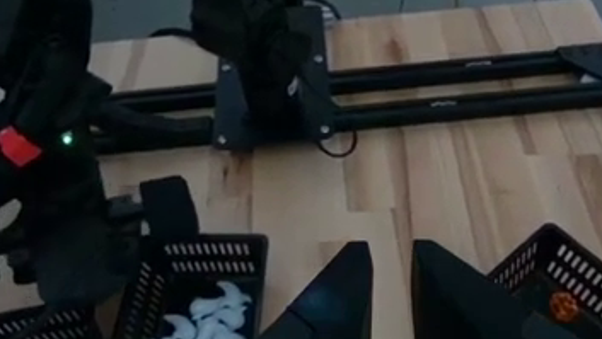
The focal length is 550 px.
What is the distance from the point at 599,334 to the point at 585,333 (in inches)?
0.44

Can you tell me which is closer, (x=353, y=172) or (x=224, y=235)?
(x=224, y=235)

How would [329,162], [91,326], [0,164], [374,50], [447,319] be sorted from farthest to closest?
[374,50]
[329,162]
[91,326]
[0,164]
[447,319]

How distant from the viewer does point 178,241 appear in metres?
0.480

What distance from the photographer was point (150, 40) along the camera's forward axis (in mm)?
717

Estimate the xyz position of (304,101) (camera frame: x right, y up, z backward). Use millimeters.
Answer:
(4, 73, -593)

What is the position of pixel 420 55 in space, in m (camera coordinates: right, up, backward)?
(0.143, 0.136, -0.656)

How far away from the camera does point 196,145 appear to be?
0.606 metres

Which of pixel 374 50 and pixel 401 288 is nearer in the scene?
pixel 401 288

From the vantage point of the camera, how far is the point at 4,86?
1.097 ft

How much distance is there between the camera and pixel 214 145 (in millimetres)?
577

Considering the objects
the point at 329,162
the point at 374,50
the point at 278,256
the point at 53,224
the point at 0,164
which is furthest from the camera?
the point at 374,50

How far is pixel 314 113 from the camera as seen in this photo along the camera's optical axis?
584mm

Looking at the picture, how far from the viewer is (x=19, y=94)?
327 millimetres

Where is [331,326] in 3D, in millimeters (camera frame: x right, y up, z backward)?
(4, -20, -70)

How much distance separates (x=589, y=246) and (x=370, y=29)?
36.2 cm

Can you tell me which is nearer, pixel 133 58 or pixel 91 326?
pixel 91 326

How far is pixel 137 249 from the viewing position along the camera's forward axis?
1.407 ft

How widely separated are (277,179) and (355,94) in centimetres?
14.0

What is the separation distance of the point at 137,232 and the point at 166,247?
0.037 metres

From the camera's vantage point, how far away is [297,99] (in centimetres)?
58.1

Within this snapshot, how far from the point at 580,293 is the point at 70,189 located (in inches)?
15.99

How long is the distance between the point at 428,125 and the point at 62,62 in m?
0.382
